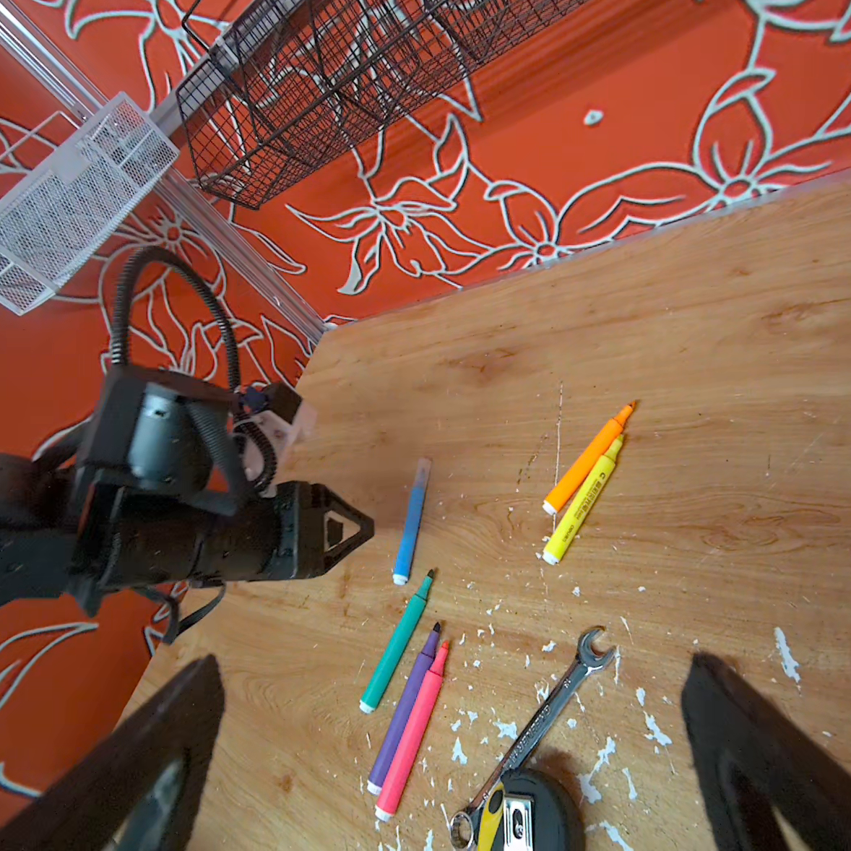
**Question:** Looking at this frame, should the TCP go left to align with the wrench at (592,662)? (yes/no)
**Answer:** no

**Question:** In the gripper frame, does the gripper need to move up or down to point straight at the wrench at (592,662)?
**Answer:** down

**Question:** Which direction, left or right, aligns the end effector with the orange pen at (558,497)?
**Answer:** right

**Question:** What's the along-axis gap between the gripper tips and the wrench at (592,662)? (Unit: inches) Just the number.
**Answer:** 6.6

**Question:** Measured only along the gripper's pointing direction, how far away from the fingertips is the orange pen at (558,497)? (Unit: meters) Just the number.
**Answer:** 0.285

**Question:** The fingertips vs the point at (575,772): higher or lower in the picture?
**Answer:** higher

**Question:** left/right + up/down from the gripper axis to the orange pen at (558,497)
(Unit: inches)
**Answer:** 3.8 to the right / 6.9 down

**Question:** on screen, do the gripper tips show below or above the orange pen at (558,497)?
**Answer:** below

